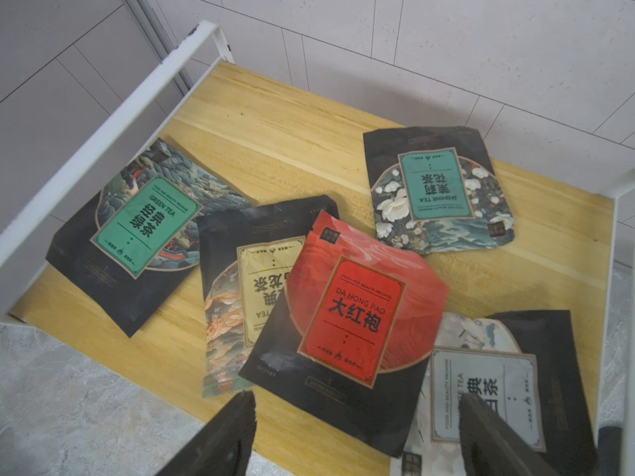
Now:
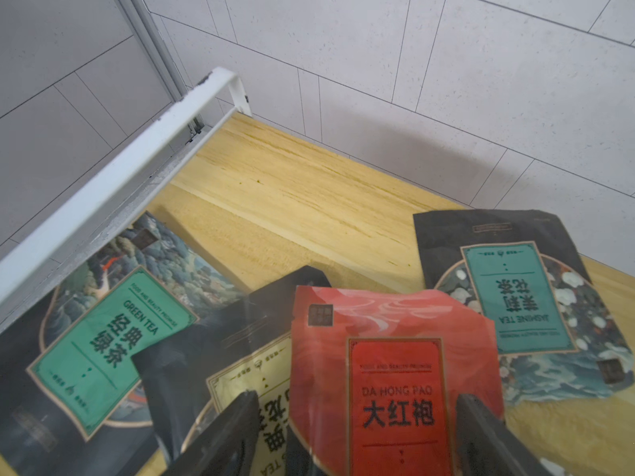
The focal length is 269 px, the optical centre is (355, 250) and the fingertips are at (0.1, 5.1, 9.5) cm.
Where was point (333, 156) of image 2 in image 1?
[300, 92]
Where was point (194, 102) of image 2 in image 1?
[186, 49]
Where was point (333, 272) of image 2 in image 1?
[300, 176]
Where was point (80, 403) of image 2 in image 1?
[128, 259]
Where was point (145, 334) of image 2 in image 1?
[166, 216]
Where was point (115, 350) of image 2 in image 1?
[147, 226]
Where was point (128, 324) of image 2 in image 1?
[154, 210]
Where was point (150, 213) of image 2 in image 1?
[161, 139]
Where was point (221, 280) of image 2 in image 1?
[217, 182]
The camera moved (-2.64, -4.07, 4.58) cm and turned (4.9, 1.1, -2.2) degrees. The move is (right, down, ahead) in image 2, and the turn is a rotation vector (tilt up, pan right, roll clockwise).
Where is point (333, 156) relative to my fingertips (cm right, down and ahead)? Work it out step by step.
Same point in image 1: (300, 92)
Lens distortion: small, but non-square pixels can throw off triangulation
Depth by eye ≈ 15.7 cm
Right of the camera ≈ -1.3 cm
Down from the camera ≈ -5.2 cm
From the fingertips = (right, down, depth) − fingertips = (-1.3, -5.2, 15.7) − (0.1, 5.1, 9.5) = (-1.4, -10.3, 6.2) cm
Is that point where the fingertips would close? no
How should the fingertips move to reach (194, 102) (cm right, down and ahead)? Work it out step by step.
Same point in image 1: (186, 49)
Lens distortion: small, but non-square pixels can throw off triangulation
Depth by eye ≈ 13.4 cm
Right of the camera ≈ -8.1 cm
Down from the camera ≈ -6.9 cm
From the fingertips = (right, down, depth) − fingertips = (-8.1, -6.9, 13.4) − (0.1, 5.1, 9.5) = (-8.2, -12.0, 3.9) cm
Is that point where the fingertips would close? no
